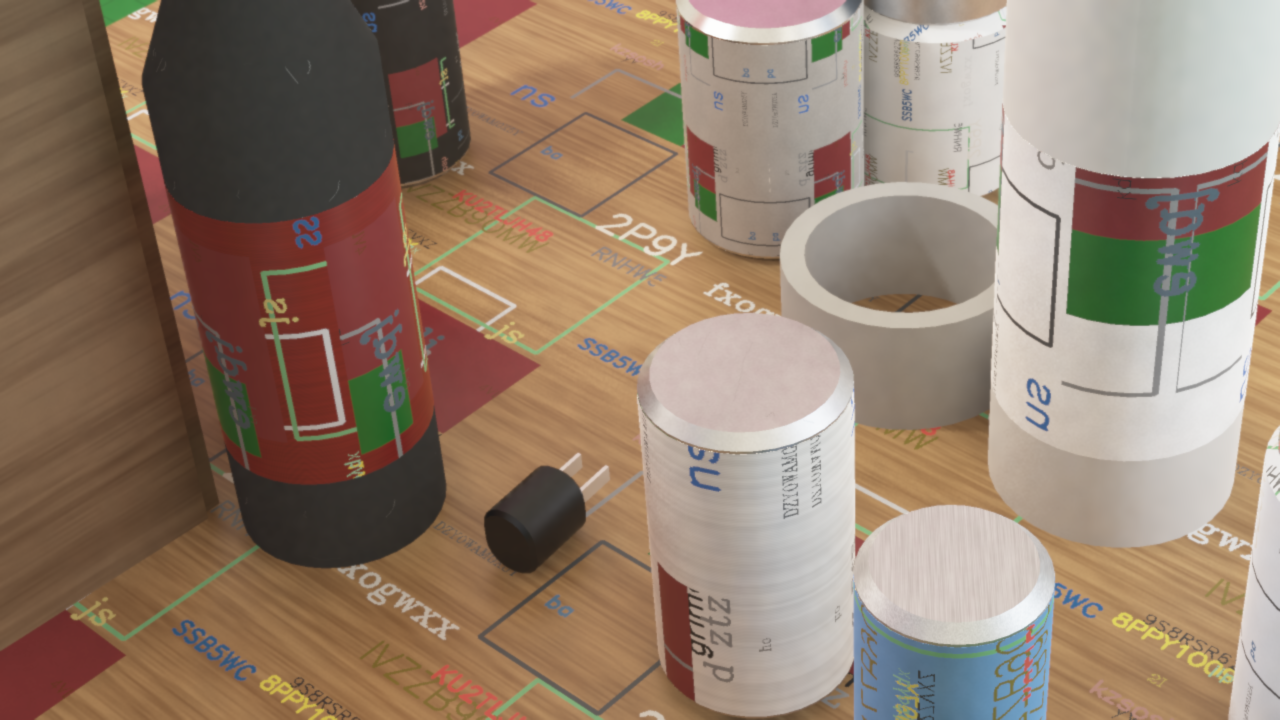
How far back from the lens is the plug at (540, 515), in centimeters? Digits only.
79.0
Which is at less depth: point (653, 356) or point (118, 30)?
point (653, 356)
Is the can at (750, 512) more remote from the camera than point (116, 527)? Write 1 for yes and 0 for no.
0
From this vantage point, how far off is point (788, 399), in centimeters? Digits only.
67.7
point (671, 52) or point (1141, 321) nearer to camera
point (1141, 321)
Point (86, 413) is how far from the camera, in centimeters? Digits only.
77.3
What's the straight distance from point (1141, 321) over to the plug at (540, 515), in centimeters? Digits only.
21.5
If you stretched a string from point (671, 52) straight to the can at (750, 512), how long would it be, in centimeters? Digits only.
44.1
